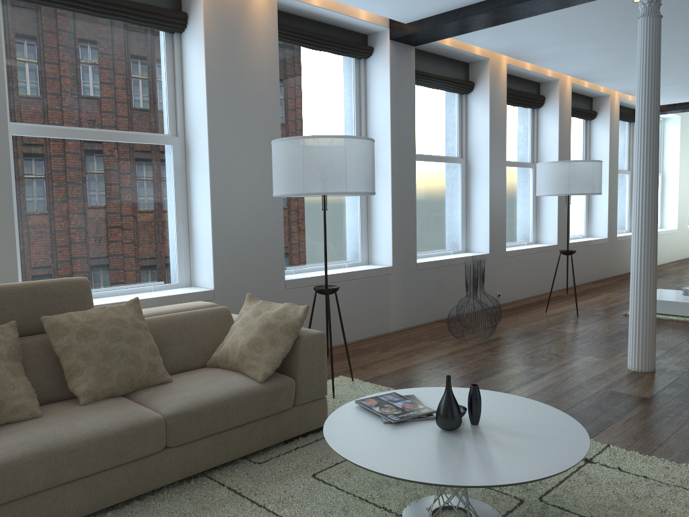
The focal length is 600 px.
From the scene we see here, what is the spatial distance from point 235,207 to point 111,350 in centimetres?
195

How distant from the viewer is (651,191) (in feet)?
14.3

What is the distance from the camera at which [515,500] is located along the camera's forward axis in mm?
2551

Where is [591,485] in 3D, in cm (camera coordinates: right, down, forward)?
(111, 101, 267)

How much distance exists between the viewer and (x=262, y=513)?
2.48 m

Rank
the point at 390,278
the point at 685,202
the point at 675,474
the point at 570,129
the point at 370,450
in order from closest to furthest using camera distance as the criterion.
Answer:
the point at 370,450, the point at 675,474, the point at 390,278, the point at 570,129, the point at 685,202

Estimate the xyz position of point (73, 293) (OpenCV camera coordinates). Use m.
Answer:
(-1.39, 0.18, 3.06)

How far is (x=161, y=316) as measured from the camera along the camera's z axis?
11.0 feet

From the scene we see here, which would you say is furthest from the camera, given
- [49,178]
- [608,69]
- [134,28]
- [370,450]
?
[608,69]

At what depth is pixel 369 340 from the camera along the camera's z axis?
18.8 feet

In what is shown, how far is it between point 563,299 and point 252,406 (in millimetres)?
5909

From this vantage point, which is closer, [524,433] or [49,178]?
[524,433]

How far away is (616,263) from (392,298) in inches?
233

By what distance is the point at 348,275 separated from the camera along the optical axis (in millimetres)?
5557

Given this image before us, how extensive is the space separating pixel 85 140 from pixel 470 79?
15.8 feet

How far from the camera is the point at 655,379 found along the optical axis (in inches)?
169

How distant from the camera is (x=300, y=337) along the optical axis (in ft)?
10.7

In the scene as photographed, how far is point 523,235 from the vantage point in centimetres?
855

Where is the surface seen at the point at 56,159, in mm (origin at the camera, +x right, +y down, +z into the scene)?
(-1929, -664, 3993)

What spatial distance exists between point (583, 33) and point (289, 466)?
5.33 m

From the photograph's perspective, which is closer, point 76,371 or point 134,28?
point 76,371

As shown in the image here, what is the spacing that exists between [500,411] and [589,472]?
67 centimetres

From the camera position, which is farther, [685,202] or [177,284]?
[685,202]
